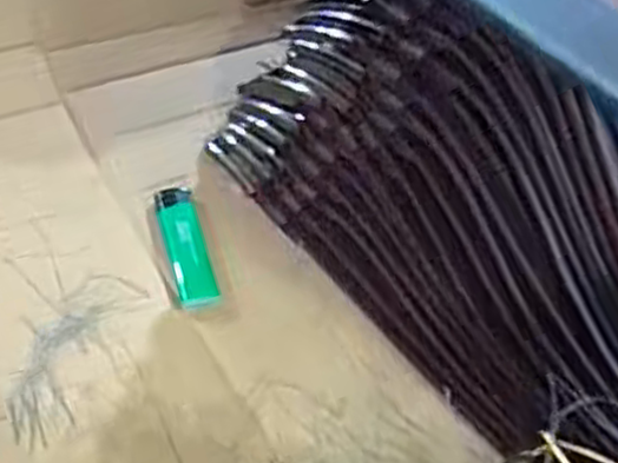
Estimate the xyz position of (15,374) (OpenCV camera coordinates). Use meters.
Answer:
(-0.143, 0.071, 0.409)

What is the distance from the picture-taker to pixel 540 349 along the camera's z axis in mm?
484

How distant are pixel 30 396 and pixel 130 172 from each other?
0.171m

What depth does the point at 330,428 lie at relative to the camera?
0.452 metres

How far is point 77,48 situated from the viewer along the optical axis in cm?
55.1

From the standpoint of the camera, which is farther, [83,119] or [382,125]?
[83,119]

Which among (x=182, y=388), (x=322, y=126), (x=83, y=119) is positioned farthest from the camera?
(x=83, y=119)

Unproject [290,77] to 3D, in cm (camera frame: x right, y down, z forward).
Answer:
(-1.1, -8.7, 48.8)

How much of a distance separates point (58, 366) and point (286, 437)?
119 mm

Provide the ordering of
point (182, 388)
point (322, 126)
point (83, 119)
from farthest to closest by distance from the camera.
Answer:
1. point (83, 119)
2. point (322, 126)
3. point (182, 388)

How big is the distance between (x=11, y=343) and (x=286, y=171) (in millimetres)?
187

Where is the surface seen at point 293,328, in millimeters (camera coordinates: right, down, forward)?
(-10, 53, 484)

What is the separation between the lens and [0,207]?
0.472m

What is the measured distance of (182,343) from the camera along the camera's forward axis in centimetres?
45.5

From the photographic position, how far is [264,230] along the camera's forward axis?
0.521 m

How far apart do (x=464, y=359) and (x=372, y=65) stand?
0.171 metres

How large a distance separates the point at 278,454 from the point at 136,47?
0.293 m

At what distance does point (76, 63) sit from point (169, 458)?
27.3cm

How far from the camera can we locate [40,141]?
518mm

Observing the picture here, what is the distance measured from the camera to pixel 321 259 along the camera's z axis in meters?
0.519

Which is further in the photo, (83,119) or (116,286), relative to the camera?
(83,119)

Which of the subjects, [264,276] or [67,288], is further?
[264,276]

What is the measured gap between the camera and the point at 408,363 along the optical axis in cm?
50.1
